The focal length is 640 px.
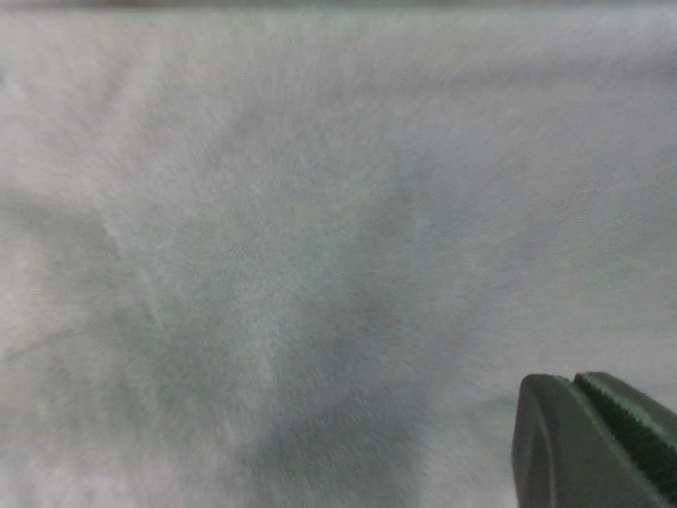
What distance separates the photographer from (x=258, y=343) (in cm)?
18.5

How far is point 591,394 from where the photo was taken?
106 millimetres

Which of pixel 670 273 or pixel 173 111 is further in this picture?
pixel 670 273

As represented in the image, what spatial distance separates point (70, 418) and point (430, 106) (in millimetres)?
133

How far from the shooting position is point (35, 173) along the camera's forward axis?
0.17m

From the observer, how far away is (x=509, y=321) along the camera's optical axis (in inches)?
7.70

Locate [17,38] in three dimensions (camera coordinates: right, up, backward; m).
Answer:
(-0.084, 0.056, -0.167)

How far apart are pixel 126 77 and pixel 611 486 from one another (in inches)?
5.82

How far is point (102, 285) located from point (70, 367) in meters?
0.02

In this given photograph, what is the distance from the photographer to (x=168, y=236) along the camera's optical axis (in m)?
0.17

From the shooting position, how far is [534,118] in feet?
0.62

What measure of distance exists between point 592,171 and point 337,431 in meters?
0.11

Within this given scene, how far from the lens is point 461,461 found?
0.646ft

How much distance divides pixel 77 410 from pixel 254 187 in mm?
79

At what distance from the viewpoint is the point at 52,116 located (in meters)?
0.17

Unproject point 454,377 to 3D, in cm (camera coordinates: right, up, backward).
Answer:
(3.5, -3.8, -19.5)

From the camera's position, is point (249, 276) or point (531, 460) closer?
point (531, 460)

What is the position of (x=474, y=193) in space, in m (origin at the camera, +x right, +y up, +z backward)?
(0.040, 0.018, -0.190)

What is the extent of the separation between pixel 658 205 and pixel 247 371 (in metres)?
0.13

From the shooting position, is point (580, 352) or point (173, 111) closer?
point (173, 111)

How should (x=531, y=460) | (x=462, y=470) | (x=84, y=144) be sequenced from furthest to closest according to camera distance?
(x=462, y=470) → (x=84, y=144) → (x=531, y=460)

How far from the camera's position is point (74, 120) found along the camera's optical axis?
0.558 feet

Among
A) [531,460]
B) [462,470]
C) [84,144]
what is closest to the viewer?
[531,460]
